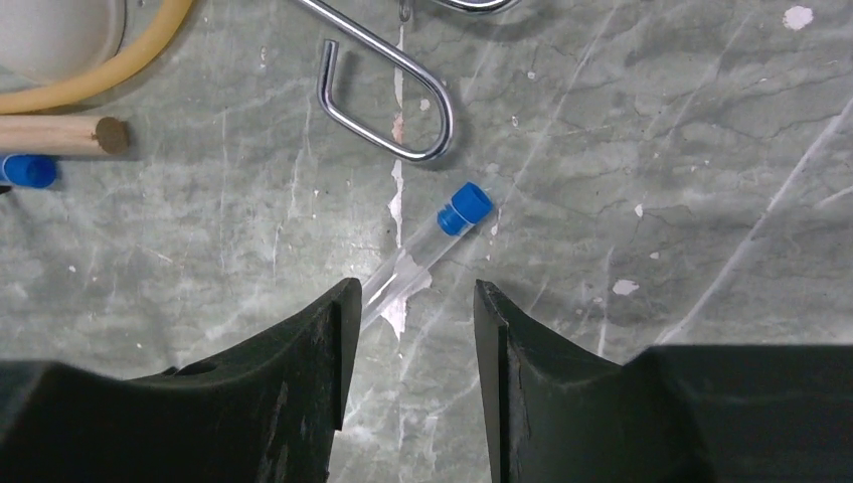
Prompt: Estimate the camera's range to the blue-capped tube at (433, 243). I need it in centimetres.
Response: 16.3 centimetres.

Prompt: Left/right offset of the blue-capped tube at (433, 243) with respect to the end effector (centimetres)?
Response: 0.5 centimetres to the right.

